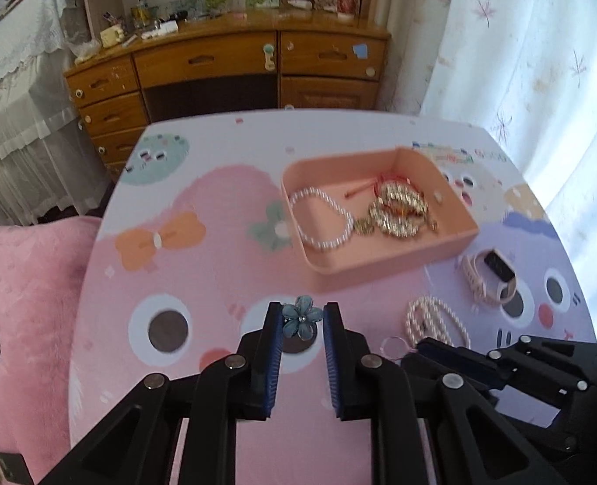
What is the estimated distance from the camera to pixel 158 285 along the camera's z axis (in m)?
0.24

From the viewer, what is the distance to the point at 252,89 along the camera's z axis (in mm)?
841

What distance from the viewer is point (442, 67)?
422 mm

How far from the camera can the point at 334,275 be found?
208 mm

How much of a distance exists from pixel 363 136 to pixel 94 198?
1291 millimetres

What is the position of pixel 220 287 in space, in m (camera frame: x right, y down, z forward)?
(-0.072, 0.041, 0.239)

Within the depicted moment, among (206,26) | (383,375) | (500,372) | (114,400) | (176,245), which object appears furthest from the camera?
(206,26)

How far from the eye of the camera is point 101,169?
1.04 m

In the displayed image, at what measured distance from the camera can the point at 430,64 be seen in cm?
46.1

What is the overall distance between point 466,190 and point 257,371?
368mm

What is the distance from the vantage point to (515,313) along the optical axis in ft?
0.73

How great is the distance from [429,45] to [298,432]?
0.73m

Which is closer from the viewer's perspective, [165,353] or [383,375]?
[383,375]

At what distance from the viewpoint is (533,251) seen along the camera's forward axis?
0.878 ft

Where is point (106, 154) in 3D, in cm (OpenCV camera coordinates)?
(-84.8, -38.0, 92.0)

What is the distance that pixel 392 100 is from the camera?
730 millimetres

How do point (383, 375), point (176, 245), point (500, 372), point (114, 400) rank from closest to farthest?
1. point (383, 375)
2. point (500, 372)
3. point (114, 400)
4. point (176, 245)

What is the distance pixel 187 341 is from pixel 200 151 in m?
0.26

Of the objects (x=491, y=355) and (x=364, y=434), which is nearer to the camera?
(x=491, y=355)

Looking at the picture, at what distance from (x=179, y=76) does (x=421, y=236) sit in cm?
87.5

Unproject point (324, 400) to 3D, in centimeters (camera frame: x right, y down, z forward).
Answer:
(2.0, 12.6, 18.7)

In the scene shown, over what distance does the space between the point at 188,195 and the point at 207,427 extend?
11.35 inches
